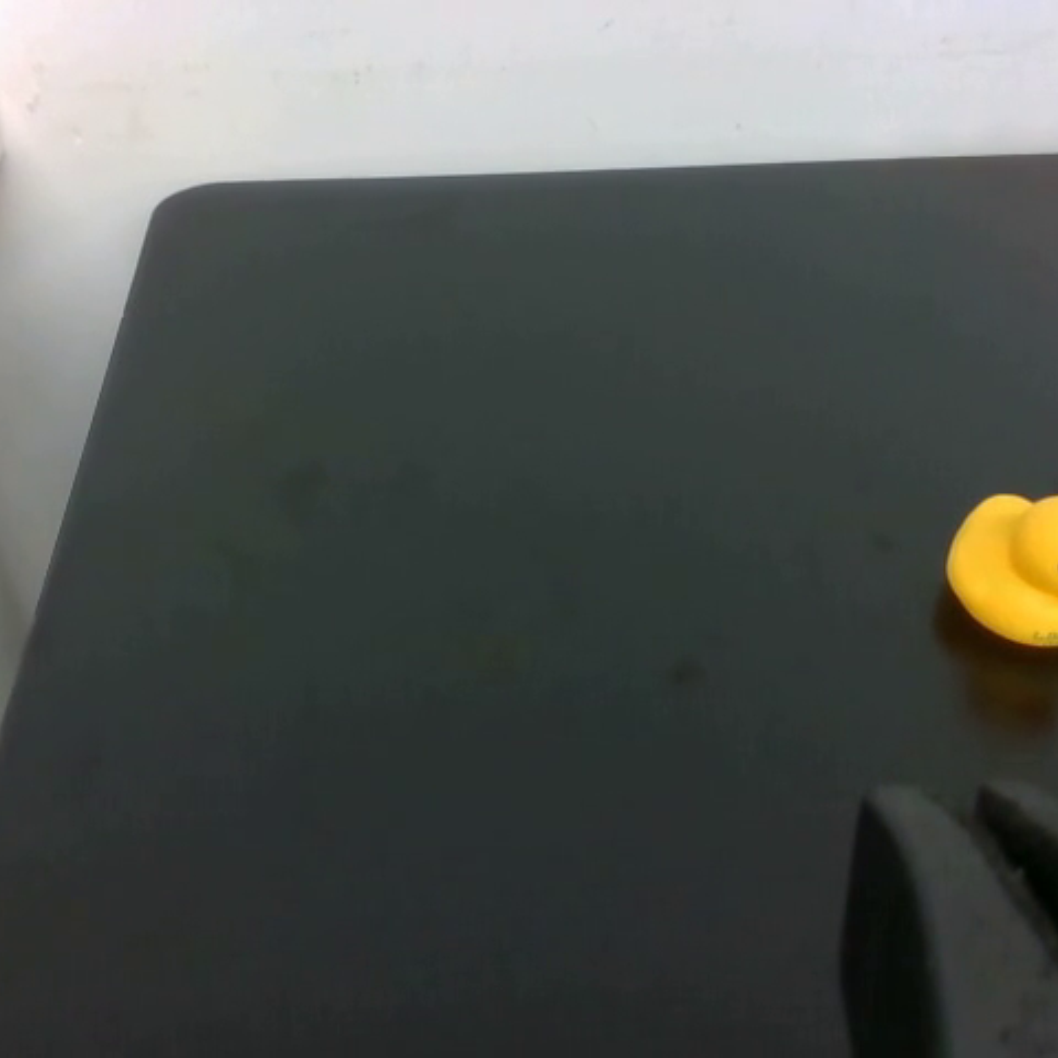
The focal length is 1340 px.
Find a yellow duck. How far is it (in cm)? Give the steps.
Pixel: (1030, 567)
Edge pixels: (1033, 503), (1033, 644)
Size in the image = 644 - 503 = 141 px
True size ≈ 4.5 cm
Depth = focal length × true size / size in the image = 1340 × 4.5 / 141 = 42.8 cm
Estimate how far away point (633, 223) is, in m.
0.653
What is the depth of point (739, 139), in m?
0.697
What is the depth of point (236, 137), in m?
0.682
